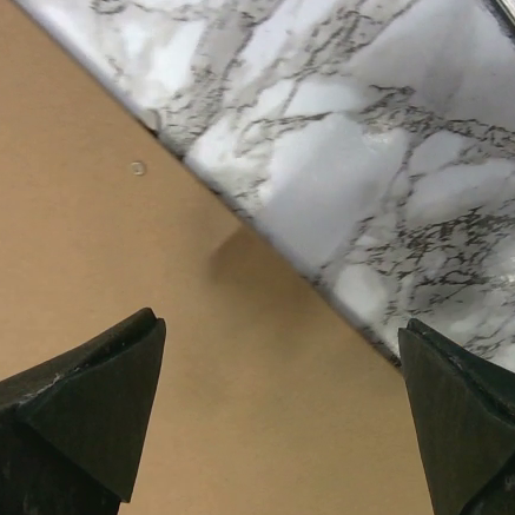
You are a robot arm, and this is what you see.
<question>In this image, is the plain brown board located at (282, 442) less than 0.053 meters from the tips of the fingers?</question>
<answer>no</answer>
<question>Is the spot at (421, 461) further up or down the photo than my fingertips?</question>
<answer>down</answer>
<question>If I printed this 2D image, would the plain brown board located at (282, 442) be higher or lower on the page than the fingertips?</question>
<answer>lower</answer>
